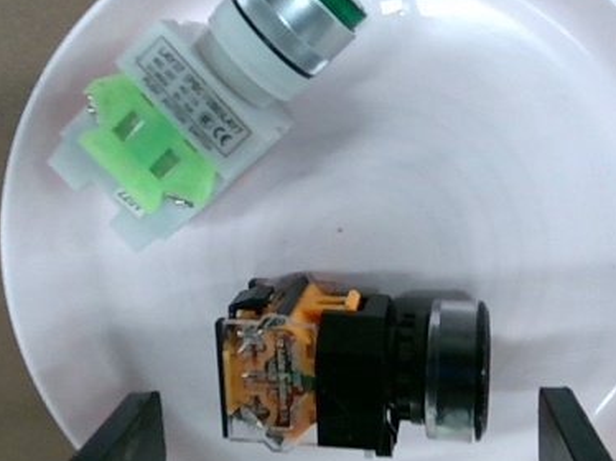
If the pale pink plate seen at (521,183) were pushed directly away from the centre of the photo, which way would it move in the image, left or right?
Right

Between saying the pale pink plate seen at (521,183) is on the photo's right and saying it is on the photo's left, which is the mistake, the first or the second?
The second

